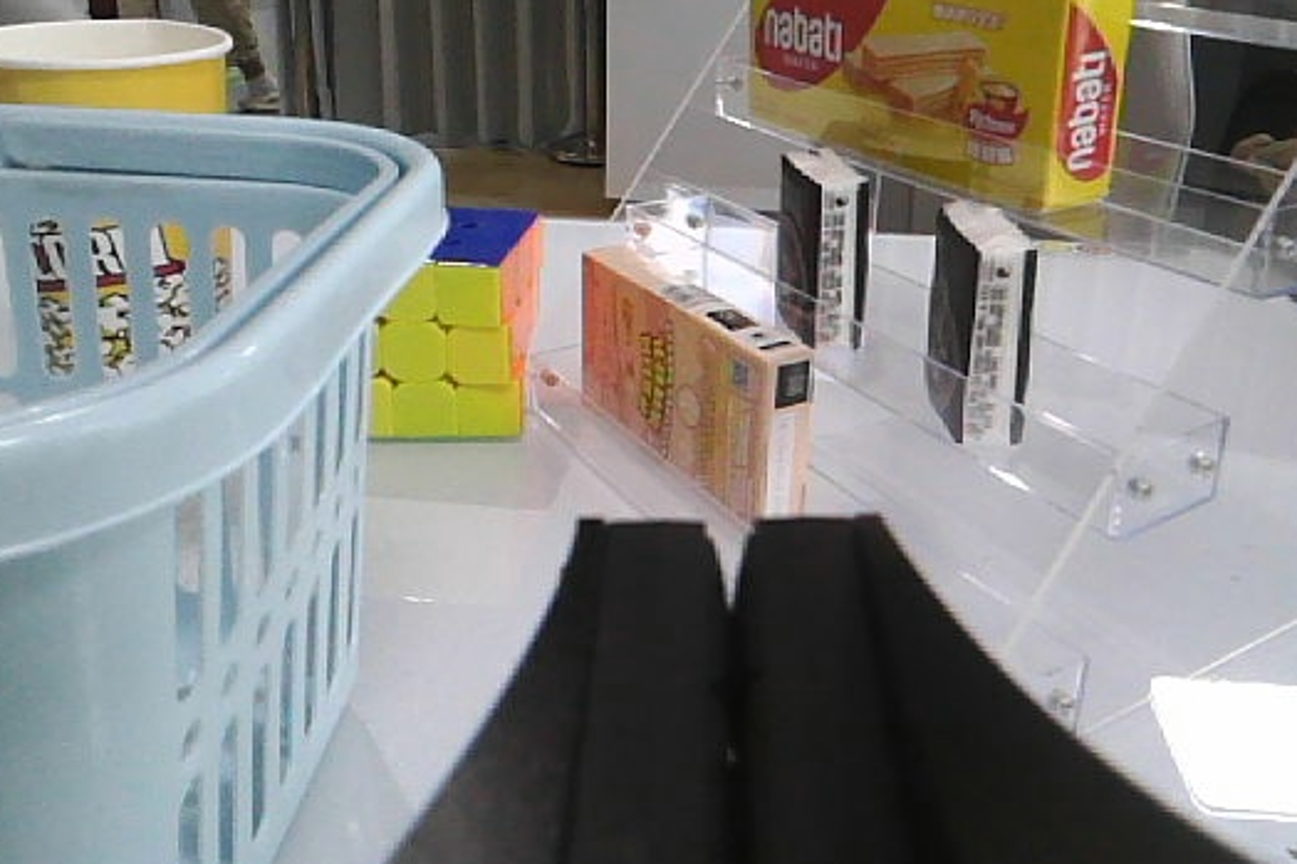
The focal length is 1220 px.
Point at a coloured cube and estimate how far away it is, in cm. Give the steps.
Position in the image: (454, 337)
Opposite edges: (448, 437), (466, 208)
Size in pixels = sqrt((466 - 448)^2 + (437 - 208)^2) = 230 px
Physical size: about 11.5 cm
Distance = focal length * physical size / size in pixels = 1220 * 11.5 / 230 = 61.0 cm
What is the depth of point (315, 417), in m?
0.305
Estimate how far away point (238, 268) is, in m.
0.385
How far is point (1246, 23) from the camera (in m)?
0.458
